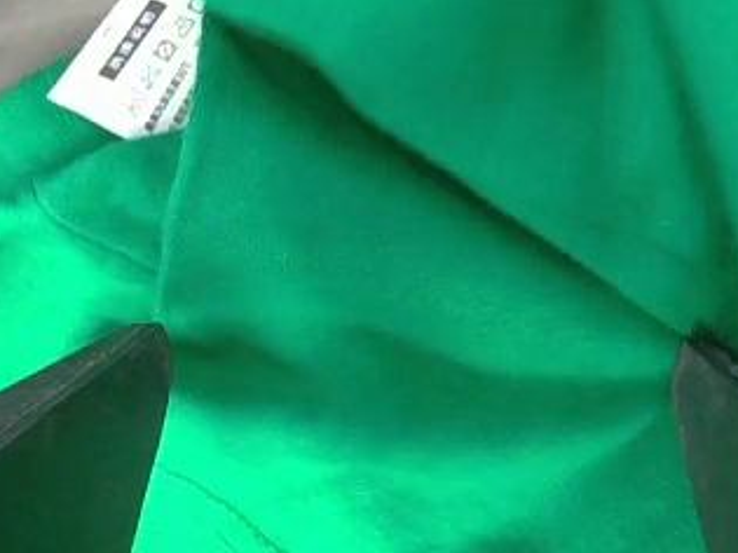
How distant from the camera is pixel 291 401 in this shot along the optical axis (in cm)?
15.6

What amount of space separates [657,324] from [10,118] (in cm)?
11.8

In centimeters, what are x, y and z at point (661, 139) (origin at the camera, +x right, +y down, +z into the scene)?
(4.3, -2.0, 13.2)

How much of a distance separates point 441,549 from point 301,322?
5.0 centimetres

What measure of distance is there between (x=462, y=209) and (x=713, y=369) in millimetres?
45

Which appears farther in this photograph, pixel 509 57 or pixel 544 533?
pixel 544 533

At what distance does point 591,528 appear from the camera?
16.0cm

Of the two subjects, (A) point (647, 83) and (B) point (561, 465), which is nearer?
(A) point (647, 83)

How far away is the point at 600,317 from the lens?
0.469 feet

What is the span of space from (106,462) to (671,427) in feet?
0.290

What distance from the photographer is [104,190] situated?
156 mm

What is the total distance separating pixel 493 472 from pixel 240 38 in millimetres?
82

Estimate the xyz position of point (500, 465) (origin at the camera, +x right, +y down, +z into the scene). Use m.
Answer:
(0.022, 0.032, 0.154)

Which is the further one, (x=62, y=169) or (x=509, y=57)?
(x=62, y=169)

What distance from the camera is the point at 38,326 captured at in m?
0.171

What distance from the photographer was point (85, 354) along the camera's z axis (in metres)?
0.132

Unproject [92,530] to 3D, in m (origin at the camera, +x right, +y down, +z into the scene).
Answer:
(-0.036, 0.033, 0.123)

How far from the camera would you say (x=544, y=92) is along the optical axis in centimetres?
13.5

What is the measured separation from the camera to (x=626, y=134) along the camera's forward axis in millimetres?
133

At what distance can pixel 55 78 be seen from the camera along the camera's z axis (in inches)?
6.54

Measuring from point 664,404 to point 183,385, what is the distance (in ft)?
0.264
